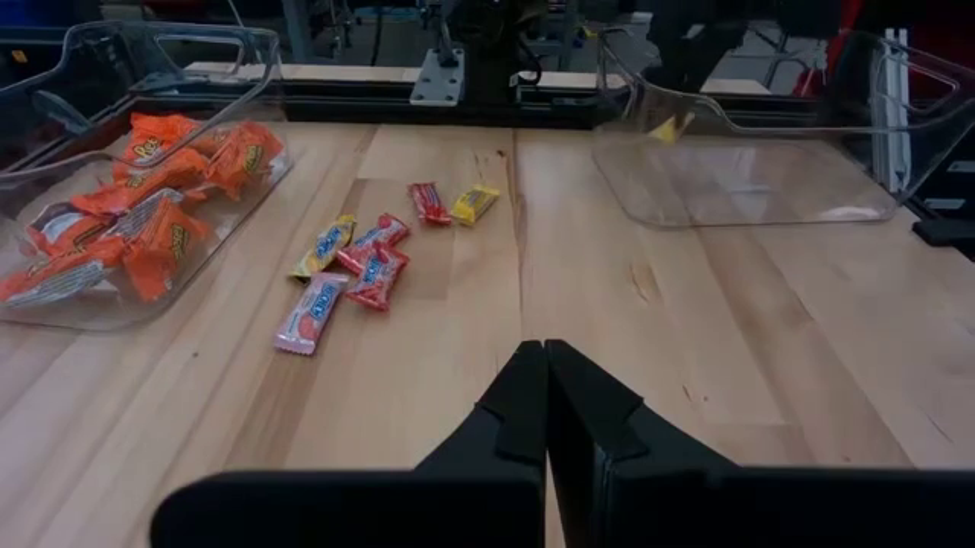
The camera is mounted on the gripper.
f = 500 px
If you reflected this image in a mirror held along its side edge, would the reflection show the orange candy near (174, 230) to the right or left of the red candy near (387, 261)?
Right.
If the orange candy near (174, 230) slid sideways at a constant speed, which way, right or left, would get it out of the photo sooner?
Left.
